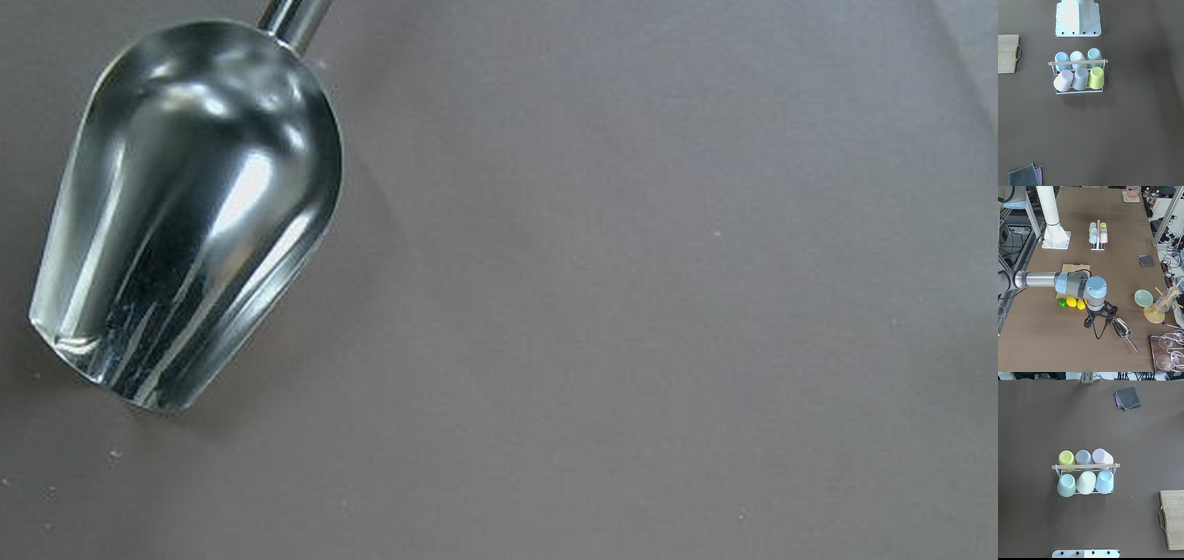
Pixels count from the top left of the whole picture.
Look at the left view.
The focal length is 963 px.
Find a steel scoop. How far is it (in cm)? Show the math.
Pixel: (184, 212)
Endpoints: (89, 97), (341, 181)
Span in pixels = sqrt((341 - 89)^2 + (181 - 97)^2) = 266 px
Physical span ≈ 9.4 cm
Distance = focal length * physical span / span in pixels = 963 * 9.4 / 266 = 34.0 cm
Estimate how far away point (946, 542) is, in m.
0.40
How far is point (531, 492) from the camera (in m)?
0.39
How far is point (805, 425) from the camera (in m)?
0.39
